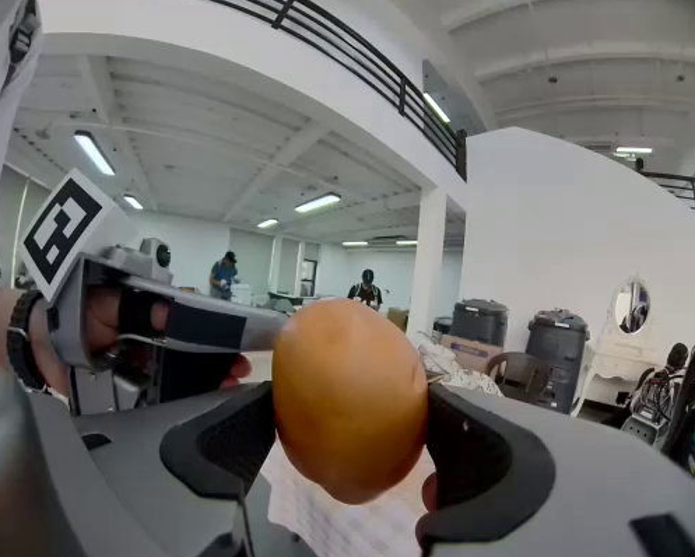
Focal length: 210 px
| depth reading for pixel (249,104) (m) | 1.41 |
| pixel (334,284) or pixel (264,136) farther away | pixel (334,284) |
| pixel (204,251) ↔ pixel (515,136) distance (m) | 7.02 |
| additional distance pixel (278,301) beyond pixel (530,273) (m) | 2.29 |
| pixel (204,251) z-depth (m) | 5.11 |
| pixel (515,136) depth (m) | 2.19 |
